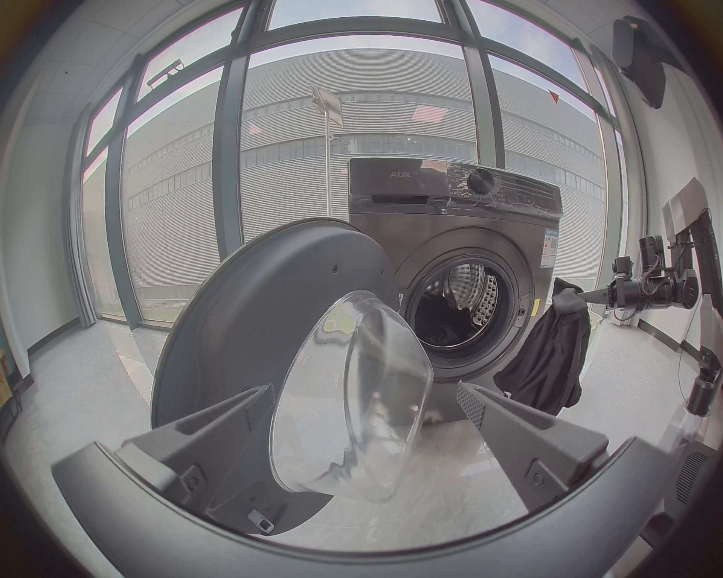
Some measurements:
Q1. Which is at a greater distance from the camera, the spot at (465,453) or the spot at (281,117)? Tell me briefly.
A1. The spot at (281,117).

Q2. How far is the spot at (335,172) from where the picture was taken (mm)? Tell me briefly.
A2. Approximately 961 mm.

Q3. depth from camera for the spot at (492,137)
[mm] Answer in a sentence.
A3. I'd estimate 743 mm.

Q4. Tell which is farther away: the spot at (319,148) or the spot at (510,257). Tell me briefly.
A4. The spot at (319,148), I'd say.

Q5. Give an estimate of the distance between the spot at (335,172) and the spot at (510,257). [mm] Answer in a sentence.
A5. My estimate is 929 mm.

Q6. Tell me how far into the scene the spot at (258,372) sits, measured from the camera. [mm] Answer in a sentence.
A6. The spot at (258,372) sits about 121 mm away.

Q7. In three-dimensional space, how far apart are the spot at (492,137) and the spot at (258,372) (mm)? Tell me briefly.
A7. Roughly 1308 mm in a straight line.

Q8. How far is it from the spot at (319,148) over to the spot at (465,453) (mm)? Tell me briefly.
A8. About 1520 mm, straight-line.

